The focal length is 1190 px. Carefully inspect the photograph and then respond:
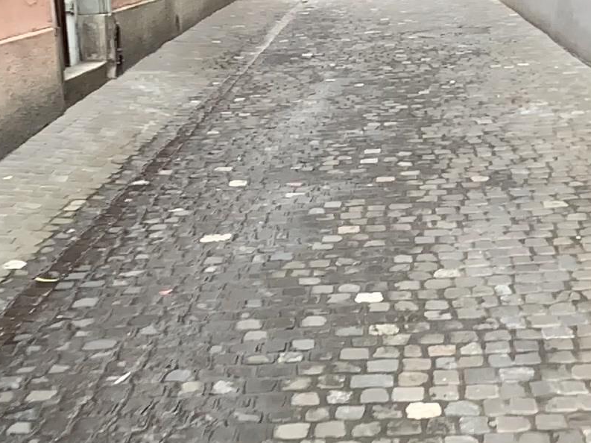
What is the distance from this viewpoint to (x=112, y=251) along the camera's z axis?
4919 mm

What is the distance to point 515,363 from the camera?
11.4 feet

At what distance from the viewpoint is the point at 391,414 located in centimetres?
323

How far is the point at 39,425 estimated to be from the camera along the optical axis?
11.0 feet

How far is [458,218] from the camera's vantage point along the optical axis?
4.94 meters

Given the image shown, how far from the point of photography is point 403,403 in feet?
10.8

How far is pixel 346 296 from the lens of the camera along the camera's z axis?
4.14 metres

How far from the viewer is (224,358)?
370 cm
